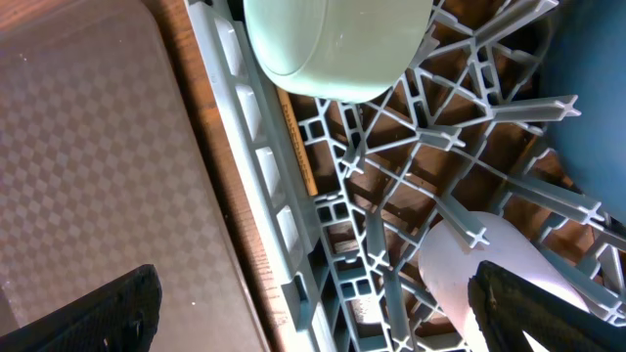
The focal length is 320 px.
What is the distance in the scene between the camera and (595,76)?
15.3 centimetres

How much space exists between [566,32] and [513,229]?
4.74 inches

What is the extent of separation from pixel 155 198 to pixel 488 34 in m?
0.296

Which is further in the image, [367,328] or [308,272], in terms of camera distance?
[367,328]

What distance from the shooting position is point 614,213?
178 millimetres

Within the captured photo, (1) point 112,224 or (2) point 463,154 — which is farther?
(1) point 112,224

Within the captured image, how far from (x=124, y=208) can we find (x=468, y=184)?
1.008 ft

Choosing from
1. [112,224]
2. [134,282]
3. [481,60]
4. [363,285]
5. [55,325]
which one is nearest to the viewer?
[55,325]

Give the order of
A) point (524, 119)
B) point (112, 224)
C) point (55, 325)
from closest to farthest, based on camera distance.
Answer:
1. point (55, 325)
2. point (524, 119)
3. point (112, 224)

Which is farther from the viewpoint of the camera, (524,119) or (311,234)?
(311,234)

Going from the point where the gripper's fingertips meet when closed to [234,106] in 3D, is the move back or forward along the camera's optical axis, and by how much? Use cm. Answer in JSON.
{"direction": "forward", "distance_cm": 7.6}

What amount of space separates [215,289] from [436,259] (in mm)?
203

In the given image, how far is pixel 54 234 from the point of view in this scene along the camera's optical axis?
12.62 inches

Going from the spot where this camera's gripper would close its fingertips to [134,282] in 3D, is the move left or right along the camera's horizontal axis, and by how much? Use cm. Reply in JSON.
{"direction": "left", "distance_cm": 4.6}

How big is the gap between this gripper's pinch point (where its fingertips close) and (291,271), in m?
0.093

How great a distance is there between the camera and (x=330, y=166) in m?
0.261

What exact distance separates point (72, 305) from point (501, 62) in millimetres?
267

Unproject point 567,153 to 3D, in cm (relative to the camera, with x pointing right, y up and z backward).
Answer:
(14.9, 1.3, -18.2)

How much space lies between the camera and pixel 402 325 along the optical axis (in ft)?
0.636

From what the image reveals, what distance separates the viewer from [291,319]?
7.17 inches

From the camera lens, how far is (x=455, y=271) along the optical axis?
184mm

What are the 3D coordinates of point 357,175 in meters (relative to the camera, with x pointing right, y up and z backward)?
(0.039, -0.001, -0.261)

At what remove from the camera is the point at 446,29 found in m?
0.225

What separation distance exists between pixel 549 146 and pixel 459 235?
3.53 inches

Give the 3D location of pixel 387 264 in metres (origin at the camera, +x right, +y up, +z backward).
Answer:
(0.060, -0.069, -0.243)

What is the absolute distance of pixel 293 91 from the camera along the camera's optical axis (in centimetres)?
18.1

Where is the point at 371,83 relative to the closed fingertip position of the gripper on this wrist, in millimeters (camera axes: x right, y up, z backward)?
(32, 83, -72)
